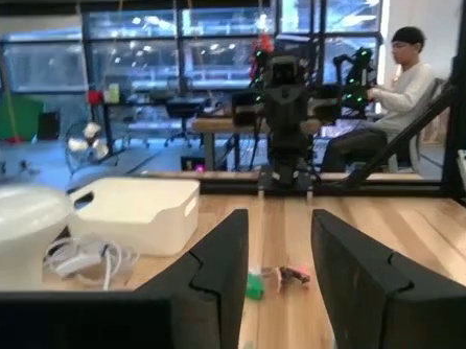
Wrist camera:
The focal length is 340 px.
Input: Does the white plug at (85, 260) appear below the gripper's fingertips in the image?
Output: Yes.
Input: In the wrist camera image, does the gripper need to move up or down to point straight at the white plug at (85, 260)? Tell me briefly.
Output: Down, toward the white plug at (85, 260).
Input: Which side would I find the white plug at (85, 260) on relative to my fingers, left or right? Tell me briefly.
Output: Left!
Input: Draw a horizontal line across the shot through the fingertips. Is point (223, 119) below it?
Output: No.
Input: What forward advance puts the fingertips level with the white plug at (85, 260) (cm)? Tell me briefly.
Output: About 28 cm, forward only.
